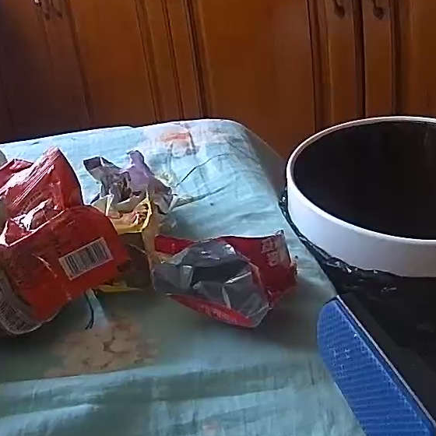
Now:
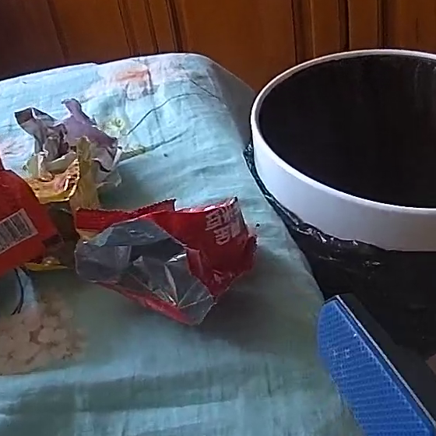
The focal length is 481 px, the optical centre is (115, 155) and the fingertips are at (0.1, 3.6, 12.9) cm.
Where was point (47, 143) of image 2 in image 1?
[112, 188]
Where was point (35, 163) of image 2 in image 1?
[103, 204]
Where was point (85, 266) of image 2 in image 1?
[160, 283]
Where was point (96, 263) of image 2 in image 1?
[168, 282]
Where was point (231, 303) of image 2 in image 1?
[277, 317]
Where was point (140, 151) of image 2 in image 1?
[188, 200]
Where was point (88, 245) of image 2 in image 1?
[165, 264]
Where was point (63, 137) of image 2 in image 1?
[127, 183]
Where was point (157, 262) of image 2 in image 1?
[215, 285]
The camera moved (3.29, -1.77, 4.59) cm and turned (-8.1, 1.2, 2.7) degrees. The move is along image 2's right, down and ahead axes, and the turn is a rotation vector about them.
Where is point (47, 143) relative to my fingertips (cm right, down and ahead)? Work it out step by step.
Match in image 1: (112, 188)
Lens distortion: small
Corrected for the turn = (112, 188) rotated by (8.1, -1.2, -2.7) degrees = (102, 120)
Parallax in x = 102 - 47 = 55 px
Pixels from centre = 102 - 115 = -13 px
Depth = (focal length · move right - pixels from centre · move ahead) / parallax = (481 · 3.29 - (-13) · 4.59) / 55 = (1582.49 - (-59.67)) / 55 = 1642.16 / 55 = 29.9 cm
Right of the camera = (x - centre x) · depth / focal length = (47 - 115) · 29.9 / 481 = -4.2 cm
Down from the camera = (y - centre y) · depth / focal length = (143 - 155) · 29.9 / 481 = -0.7 cm
From the fingertips = (right, down, depth) - fingertips = (-4.2, -0.7, 29.9) - (0.1, 3.6, 12.9) = (-4.3, -4.3, 17.0) cm
Between the fingers? no
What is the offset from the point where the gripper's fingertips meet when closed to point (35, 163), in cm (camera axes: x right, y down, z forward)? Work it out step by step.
Match in image 1: (103, 204)
Lens distortion: small
Corrected for the turn = (103, 204) rotated by (8.1, -1.2, -2.7) degrees = (94, 137)
Parallax in x = 94 - 35 = 59 px
Pixels from centre = 94 - 115 = -21 px
Depth = (focal length · move right - pixels from centre · move ahead) / parallax = (481 · 3.29 - (-21) · 4.59) / 59 = (1582.49 - (-96.39)) / 59 = 1678.88 / 59 = 28.5 cm
Right of the camera = (x - centre x) · depth / focal length = (35 - 115) · 28.5 / 481 = -4.7 cm
Down from the camera = (y - centre y) · depth / focal length = (163 - 155) · 28.5 / 481 = 0.5 cm
From the fingertips = (right, down, depth) - fingertips = (-4.7, 0.5, 28.5) - (0.1, 3.6, 12.9) = (-4.8, -3.1, 15.6) cm
Between the fingers? no
